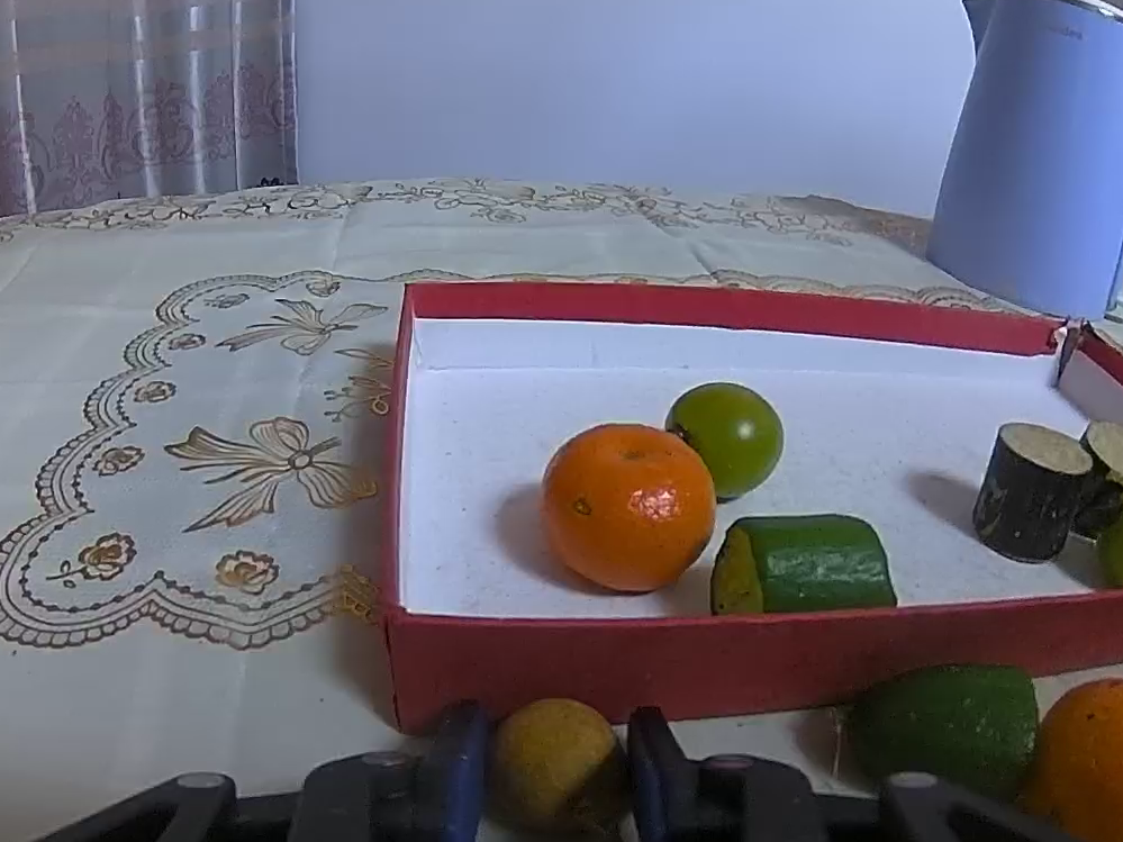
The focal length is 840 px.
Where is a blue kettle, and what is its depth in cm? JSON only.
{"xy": [1058, 157], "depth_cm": 45.3}
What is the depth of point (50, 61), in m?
0.722
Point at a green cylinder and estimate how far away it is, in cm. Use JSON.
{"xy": [805, 562], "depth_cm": 18.1}
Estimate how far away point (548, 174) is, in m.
1.171
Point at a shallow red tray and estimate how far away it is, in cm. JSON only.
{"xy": [698, 663], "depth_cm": 16.5}
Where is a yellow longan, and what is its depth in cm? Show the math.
Position in the image: (558, 764)
Edge pixels: (557, 698), (557, 834)
Size in the image = 834 - 698 = 136 px
Real size ≈ 2.4 cm
Depth = focal length × real size / size in the image = 840 × 2.4 / 136 = 14.8 cm
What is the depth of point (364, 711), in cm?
17.5
